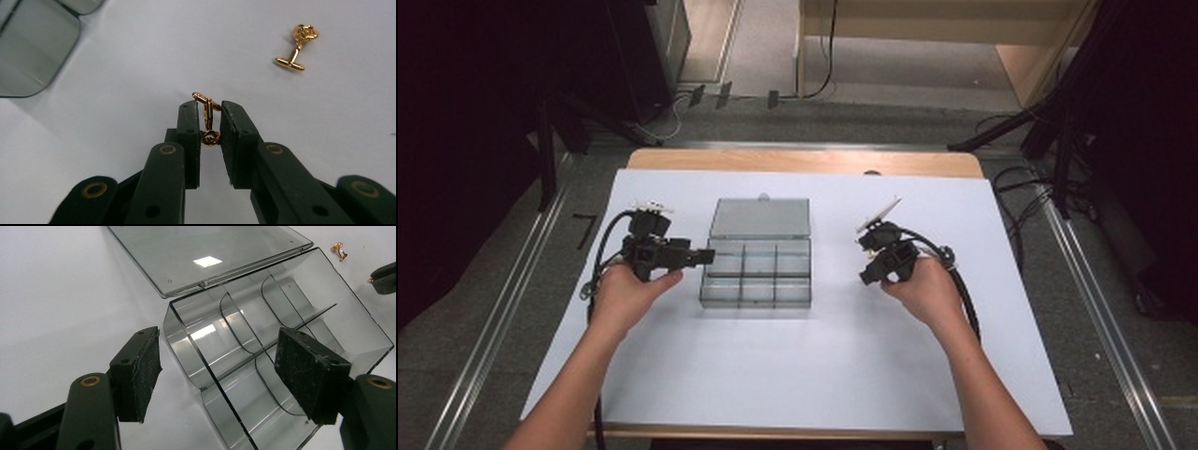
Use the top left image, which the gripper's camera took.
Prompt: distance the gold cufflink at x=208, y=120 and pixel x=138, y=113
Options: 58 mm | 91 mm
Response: 58 mm

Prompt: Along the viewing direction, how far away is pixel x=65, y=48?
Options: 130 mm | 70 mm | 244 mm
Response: 130 mm

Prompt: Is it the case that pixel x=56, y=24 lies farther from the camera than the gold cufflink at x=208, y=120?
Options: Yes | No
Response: Yes

